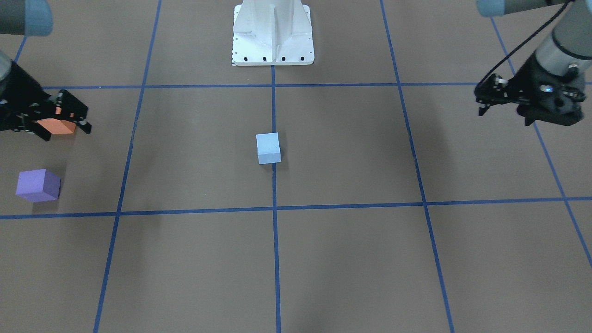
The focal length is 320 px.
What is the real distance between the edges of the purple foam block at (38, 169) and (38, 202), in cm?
8.6
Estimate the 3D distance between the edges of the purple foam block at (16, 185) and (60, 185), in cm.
8.4
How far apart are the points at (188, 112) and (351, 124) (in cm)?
48.6
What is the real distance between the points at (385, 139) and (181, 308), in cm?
69.0
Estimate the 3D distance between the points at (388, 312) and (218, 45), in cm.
93.6
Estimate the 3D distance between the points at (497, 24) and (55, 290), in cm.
155.9
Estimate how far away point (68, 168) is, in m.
0.847
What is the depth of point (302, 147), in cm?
91.0
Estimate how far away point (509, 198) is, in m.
0.879
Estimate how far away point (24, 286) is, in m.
0.728
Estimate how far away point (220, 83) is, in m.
0.990
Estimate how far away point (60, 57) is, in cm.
100.7
